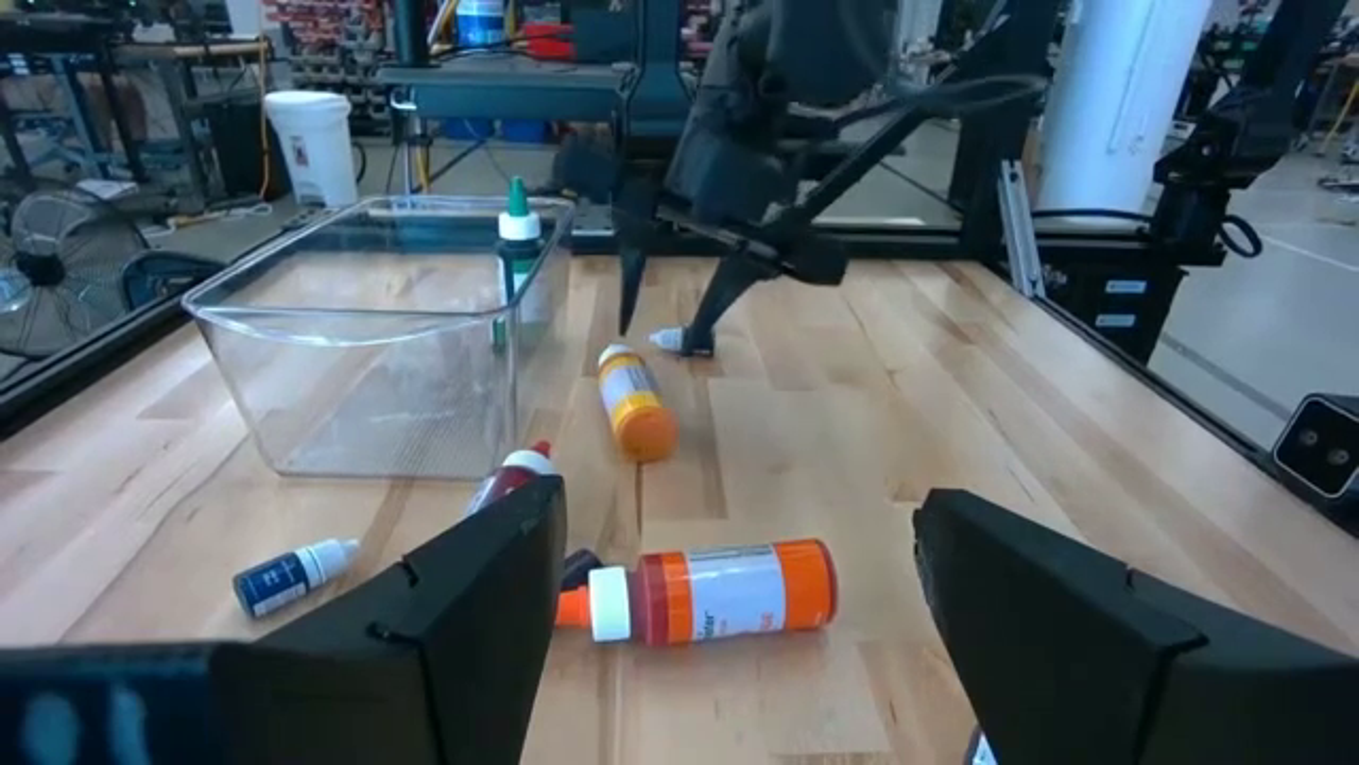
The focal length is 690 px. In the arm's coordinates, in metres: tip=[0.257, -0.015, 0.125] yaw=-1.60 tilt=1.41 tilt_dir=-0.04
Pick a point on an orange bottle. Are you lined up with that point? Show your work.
Orange bottle: pixel (710, 593)
Going straight down, the gripper lands: below the picture
Gap right in the picture ≈ 0.005 m
Gap up in the picture ≈ 0.114 m
Picture right, in the arm's axes = (cos(yaw), sin(yaw)) = (cos(-1.60), sin(-1.60)) = (-0.029, -1.000)
Picture up, in the arm's axes = (-sin(yaw), cos(yaw)) = (1.000, -0.029)
Move = gap right * picture right + gap up * picture up = 0.005 * (-0.029, -1.000) + 0.114 * (1.000, -0.029) = (0.114, -0.008) m
Target = tip + move = (0.257, -0.015) + (0.114, -0.008) = (0.371, -0.023) m
Distance to move = sqrt(0.114^2 + (-0.008)^2) = 0.114 m
Lined up (within 0.02 m)? 0.114 >= 0.02, so no
